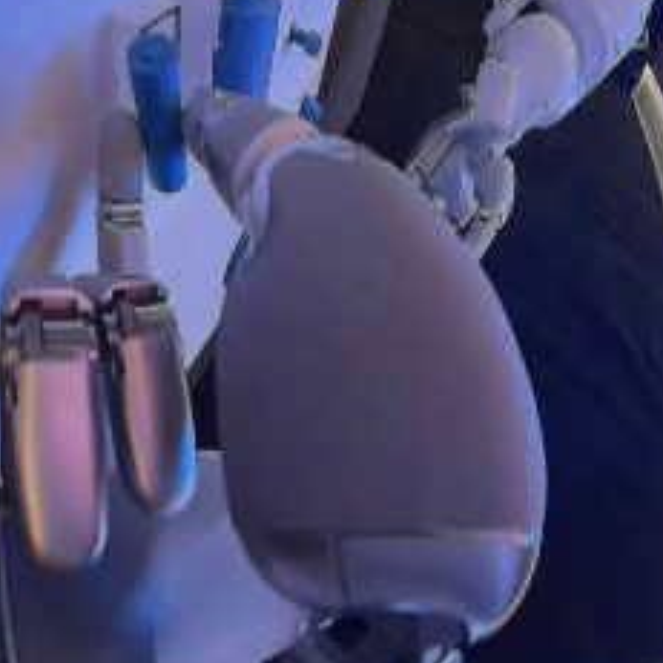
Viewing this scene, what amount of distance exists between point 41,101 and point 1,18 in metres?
0.025

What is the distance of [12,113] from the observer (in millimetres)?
69

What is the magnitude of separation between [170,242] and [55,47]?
0.129m

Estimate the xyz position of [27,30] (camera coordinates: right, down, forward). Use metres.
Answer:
(-0.072, -0.059, 0.061)

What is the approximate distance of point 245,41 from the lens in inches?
4.73

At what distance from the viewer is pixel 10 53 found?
6.0 cm

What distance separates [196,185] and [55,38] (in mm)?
125

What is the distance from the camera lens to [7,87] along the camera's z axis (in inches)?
2.50

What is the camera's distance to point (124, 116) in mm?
105

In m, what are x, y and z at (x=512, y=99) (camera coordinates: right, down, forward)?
(0.181, -0.160, 0.331)

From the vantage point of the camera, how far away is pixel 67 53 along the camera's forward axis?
7.7 cm

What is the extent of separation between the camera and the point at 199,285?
28.5 centimetres

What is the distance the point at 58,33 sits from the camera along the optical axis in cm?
7.1

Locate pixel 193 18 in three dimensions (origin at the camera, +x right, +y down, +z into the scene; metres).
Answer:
(-0.041, -0.083, 0.104)

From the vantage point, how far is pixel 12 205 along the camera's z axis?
8.3 centimetres
